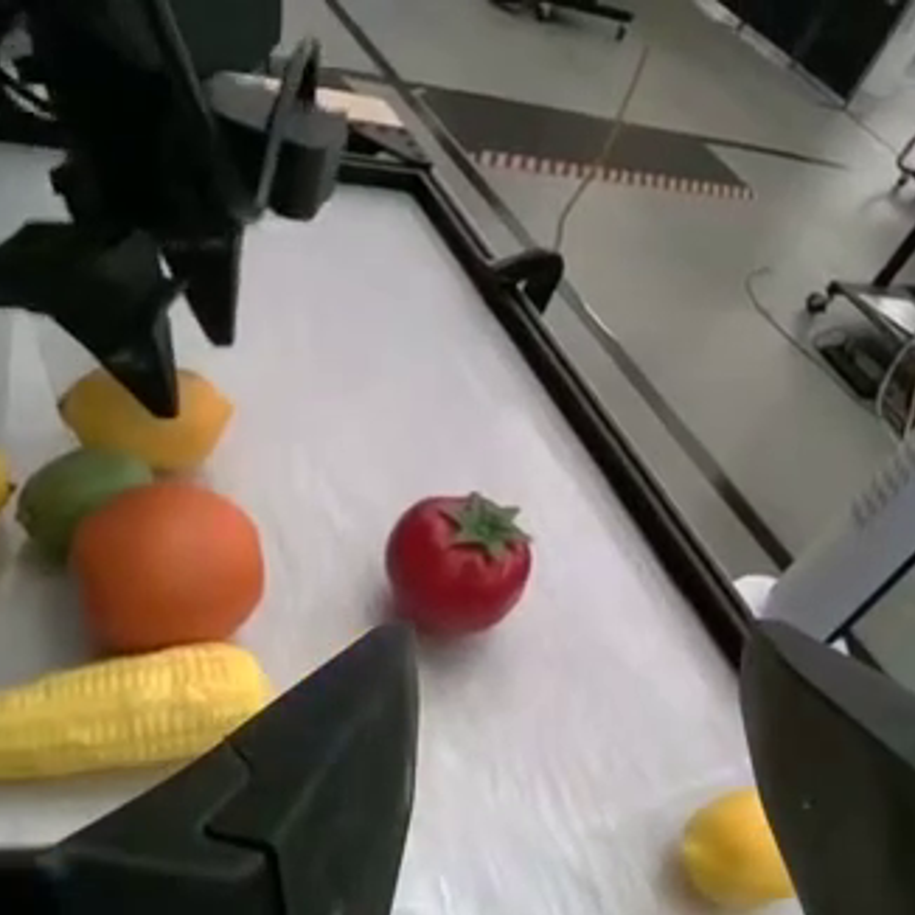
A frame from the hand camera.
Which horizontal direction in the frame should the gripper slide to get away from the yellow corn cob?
right

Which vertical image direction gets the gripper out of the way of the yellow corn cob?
up

